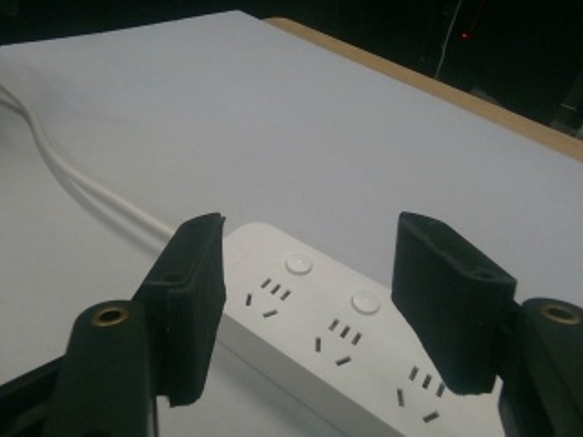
i need the depth for the strip near <319, 319>
Tell me briefly. Answer: 7.8 inches, roughly.
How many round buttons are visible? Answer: Two
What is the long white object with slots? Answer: It is a power strip.
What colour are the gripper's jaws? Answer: Black
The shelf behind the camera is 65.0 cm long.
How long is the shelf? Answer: 65.0 cm
What is the depth value of the point at <246, 272>? Answer in a sentence. Answer: I'd say 8.5 inches.
